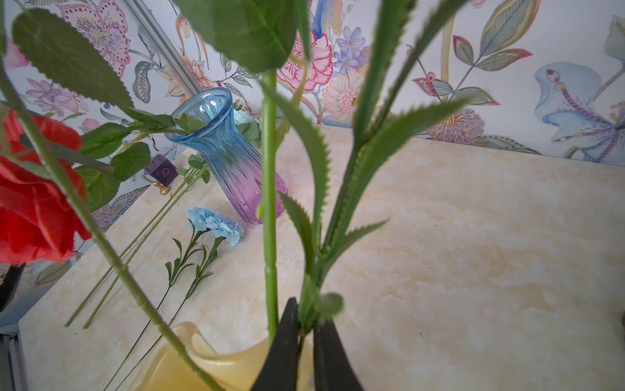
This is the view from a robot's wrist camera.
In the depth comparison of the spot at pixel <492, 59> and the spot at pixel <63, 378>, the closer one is the spot at pixel <492, 59>.
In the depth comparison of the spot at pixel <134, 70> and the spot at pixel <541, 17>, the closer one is the spot at pixel <541, 17>.
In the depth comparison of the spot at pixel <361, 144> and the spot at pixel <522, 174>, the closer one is the spot at pixel <361, 144>.
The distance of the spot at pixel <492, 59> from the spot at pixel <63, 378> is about 32.6 in.
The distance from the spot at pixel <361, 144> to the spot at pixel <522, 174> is 16.2 in.
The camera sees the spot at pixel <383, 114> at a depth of 2.4 in.
